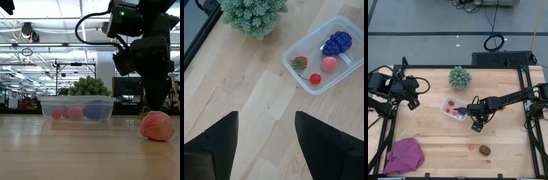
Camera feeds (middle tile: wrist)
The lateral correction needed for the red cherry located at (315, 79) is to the right.
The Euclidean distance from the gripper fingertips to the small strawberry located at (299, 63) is 29.6 cm.
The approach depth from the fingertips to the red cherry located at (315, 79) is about 26.1 cm.
